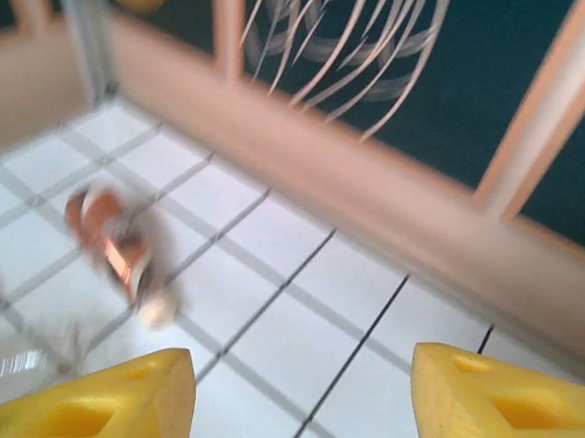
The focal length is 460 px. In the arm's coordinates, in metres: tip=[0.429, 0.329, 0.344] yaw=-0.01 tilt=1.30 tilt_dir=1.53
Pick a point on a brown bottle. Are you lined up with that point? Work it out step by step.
Brown bottle: at (112, 246)
Spot straight below the gripper: below the picture
Gap right in the picture ≈ -0.152 m
Gap up in the picture ≈ 0.255 m
Picture right, in the arm's axes = (cos(yaw), sin(yaw)) = (cos(-0.01), sin(-0.01)) = (1.000, -0.010)
Picture up, in the arm's axes = (-sin(yaw), cos(yaw)) = (0.010, 1.000)
Move = gap right * picture right + gap up * picture up = -0.152 * (1.000, -0.010) + 0.255 * (0.010, 1.000) = (-0.149, 0.257) m
Target = tip + move = (0.429, 0.329) + (-0.149, 0.257) = (0.280, 0.586) m
Distance to move = sqrt((-0.149)^2 + 0.257^2) = 0.297 m
Lined up (within 0.02 m)? 0.297 >= 0.02, so no
